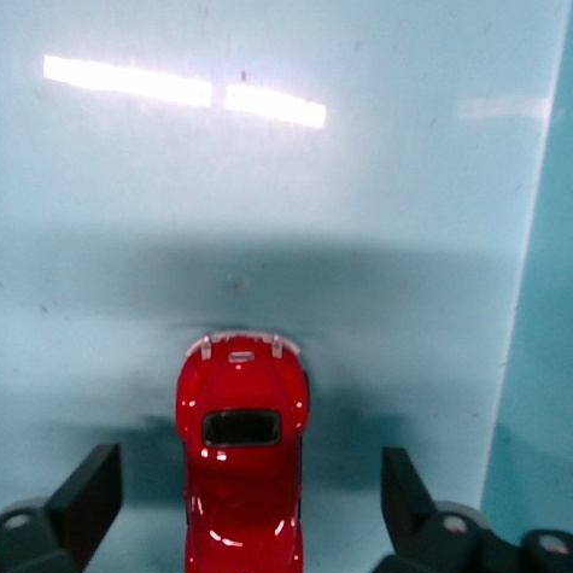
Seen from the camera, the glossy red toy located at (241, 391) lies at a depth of 5.7 inches.
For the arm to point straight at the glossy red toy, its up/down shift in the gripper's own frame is 1.2 inches up.
